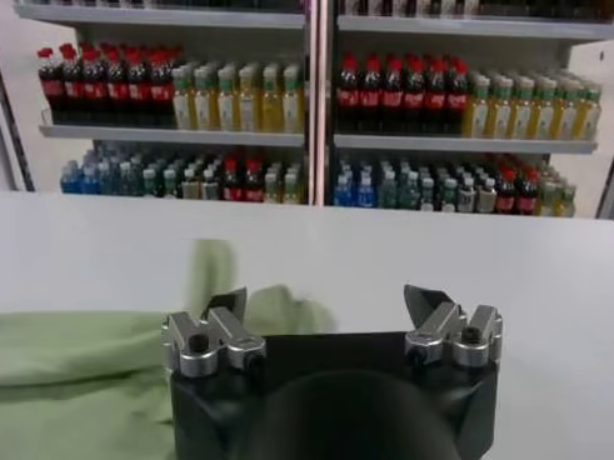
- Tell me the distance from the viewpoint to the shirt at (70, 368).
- 1.0 feet
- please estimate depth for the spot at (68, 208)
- 1.9 feet
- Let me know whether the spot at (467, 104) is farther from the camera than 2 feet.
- yes
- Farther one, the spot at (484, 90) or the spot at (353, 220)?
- the spot at (484, 90)
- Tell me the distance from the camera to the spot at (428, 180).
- 4.6 feet
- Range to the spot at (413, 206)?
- 4.7 feet
